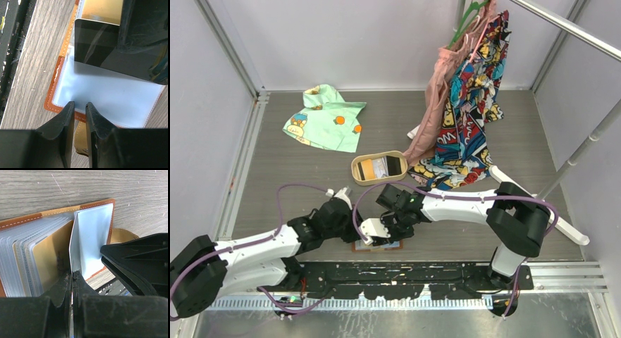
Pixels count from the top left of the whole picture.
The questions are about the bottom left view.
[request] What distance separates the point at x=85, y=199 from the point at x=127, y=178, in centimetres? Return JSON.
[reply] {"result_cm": 7.8}
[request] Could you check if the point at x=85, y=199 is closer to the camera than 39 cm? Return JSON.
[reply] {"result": true}
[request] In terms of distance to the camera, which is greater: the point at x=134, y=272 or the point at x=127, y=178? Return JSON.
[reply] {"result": "point at x=127, y=178"}
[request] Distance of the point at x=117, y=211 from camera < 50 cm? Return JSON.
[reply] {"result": true}
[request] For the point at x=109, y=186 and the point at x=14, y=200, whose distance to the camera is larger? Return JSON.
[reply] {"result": "point at x=109, y=186"}
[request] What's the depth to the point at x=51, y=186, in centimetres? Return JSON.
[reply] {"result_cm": 12.6}
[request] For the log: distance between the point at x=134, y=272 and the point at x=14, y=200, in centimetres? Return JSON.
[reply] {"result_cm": 12.4}
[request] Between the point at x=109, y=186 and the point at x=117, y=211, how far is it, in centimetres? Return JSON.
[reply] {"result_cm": 3.9}
